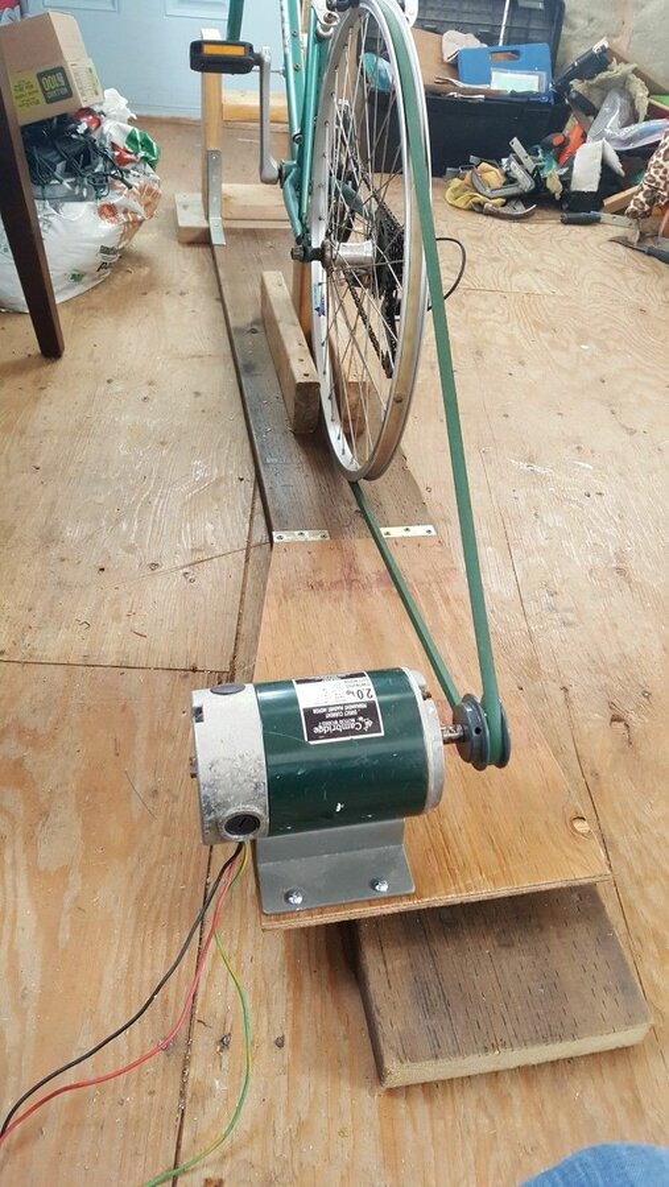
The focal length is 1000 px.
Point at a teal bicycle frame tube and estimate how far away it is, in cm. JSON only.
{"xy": [310, 114], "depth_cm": 133.1}
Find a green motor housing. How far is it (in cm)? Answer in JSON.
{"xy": [316, 752], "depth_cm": 83.3}
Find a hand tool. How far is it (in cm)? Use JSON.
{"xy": [595, 219], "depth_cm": 230.2}
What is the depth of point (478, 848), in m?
0.928
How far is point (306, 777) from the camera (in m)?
0.832
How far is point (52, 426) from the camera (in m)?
1.473
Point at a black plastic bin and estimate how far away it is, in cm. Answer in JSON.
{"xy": [486, 127], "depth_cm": 246.5}
